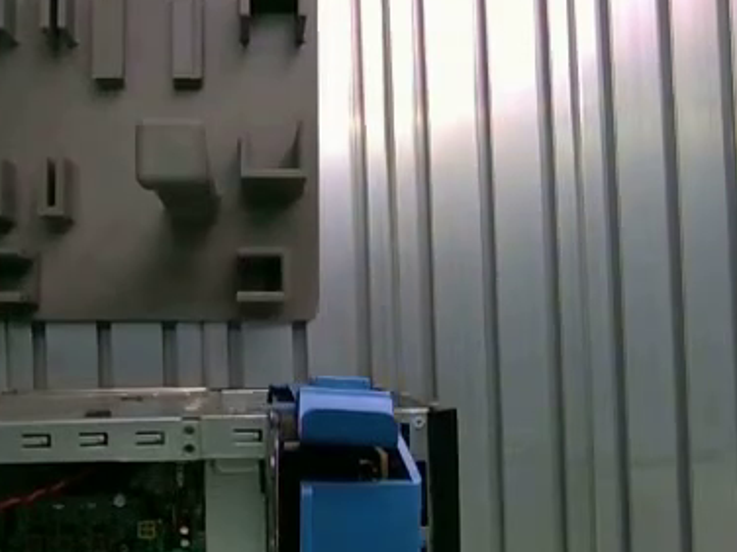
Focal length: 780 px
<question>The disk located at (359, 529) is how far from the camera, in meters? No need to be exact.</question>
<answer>roughly 0.12 meters</answer>
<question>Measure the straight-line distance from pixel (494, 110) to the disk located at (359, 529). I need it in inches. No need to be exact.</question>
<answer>roughly 16 inches</answer>
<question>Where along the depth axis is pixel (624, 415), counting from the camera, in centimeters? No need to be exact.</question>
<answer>roughly 50 centimeters</answer>
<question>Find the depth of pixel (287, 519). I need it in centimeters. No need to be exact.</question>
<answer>roughly 12 centimeters</answer>
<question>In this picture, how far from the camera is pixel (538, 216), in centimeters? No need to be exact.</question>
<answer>roughly 50 centimeters</answer>
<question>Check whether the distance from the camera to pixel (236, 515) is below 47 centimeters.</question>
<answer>yes</answer>
